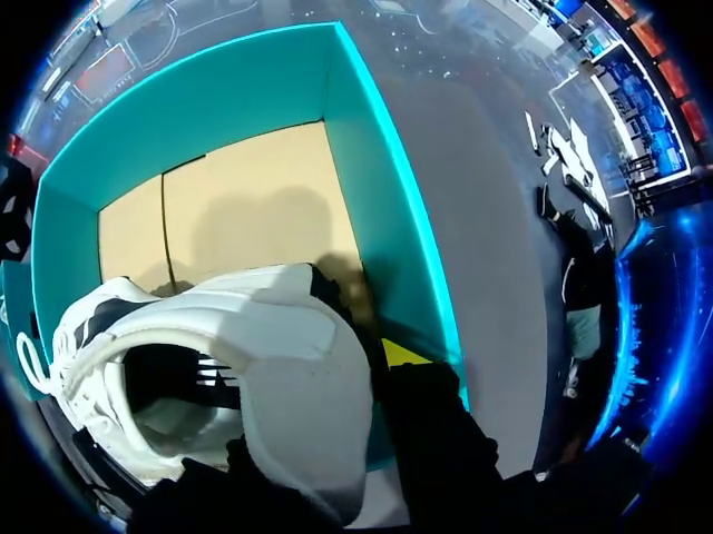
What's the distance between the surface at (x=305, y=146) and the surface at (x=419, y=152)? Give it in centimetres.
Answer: 13.9
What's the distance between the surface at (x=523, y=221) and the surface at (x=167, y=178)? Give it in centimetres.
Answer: 49.3
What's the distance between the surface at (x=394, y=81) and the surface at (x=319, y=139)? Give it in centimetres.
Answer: 16.5
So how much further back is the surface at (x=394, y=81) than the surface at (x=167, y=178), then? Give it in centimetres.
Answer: 7.7
